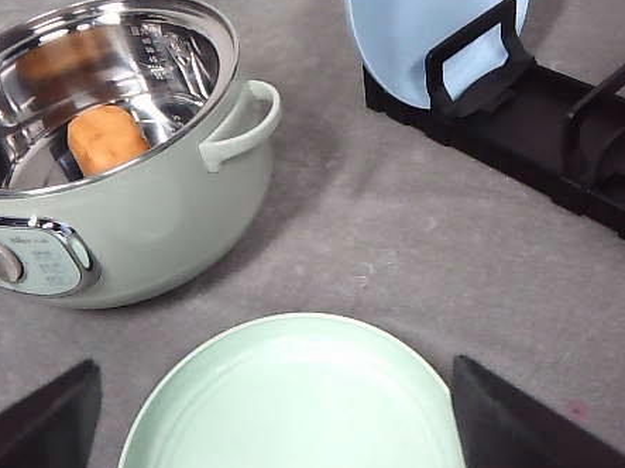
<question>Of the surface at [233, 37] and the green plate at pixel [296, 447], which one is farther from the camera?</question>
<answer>The farther one is the surface at [233, 37].</answer>
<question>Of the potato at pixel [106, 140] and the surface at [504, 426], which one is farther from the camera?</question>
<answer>The farther one is the potato at pixel [106, 140].</answer>
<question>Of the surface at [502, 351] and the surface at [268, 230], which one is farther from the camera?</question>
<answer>The farther one is the surface at [268, 230].</answer>
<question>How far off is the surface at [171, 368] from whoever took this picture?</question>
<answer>Around 43.5 cm.</answer>
